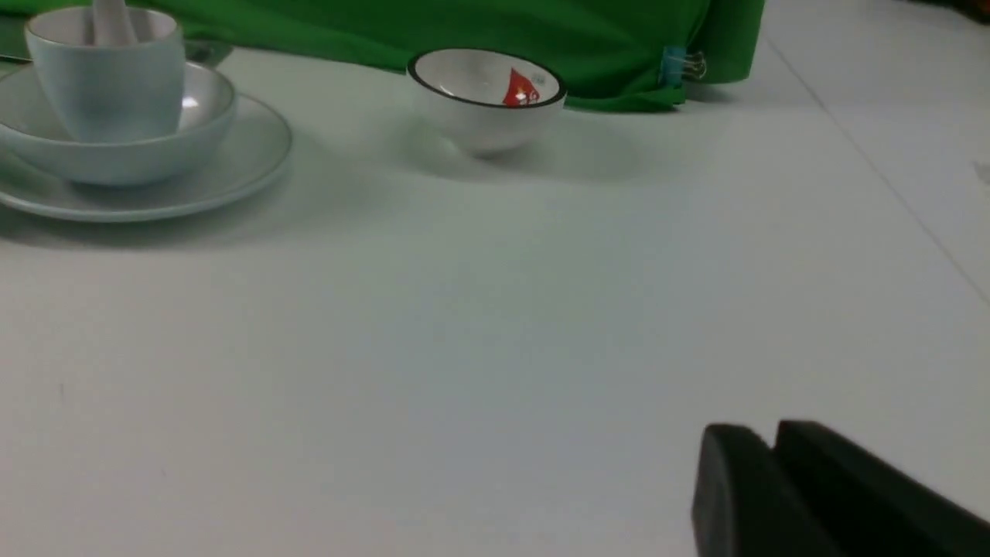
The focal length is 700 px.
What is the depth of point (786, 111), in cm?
69.6
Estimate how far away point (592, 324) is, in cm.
37.2
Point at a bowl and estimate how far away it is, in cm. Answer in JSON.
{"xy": [489, 80], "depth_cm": 54.6}
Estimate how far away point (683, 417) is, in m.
0.325
